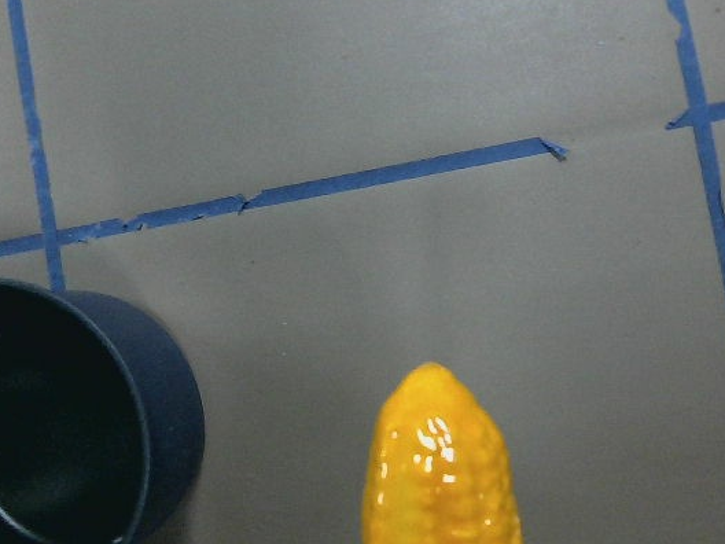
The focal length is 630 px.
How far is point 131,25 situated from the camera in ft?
1.345

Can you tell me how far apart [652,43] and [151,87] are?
0.304 m

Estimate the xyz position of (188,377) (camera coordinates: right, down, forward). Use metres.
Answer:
(-0.105, 0.064, 0.388)

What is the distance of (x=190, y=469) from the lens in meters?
0.372

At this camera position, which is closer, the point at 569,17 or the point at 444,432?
the point at 444,432

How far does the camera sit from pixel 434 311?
37.6cm

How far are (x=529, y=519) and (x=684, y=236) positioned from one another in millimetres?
186

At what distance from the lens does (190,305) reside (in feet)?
1.303

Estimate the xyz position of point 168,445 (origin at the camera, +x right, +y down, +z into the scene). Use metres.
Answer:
(-0.101, 0.091, 0.335)

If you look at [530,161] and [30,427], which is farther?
[30,427]

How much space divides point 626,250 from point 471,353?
0.352 ft

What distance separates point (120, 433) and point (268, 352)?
0.106 m

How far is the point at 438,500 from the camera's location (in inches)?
5.51

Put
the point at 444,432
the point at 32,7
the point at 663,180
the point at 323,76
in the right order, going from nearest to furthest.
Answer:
the point at 444,432, the point at 663,180, the point at 323,76, the point at 32,7

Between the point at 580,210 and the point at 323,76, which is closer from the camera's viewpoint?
the point at 580,210

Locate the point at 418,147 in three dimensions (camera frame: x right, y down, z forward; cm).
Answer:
(3.3, -7.5, 38.1)

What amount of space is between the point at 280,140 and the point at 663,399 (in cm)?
27.2

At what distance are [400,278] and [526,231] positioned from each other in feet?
0.260

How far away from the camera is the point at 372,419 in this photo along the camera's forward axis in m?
0.379

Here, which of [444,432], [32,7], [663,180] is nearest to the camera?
[444,432]

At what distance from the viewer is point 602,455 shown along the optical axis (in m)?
0.358

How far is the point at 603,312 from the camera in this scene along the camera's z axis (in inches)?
14.22

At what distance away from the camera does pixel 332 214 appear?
387 millimetres
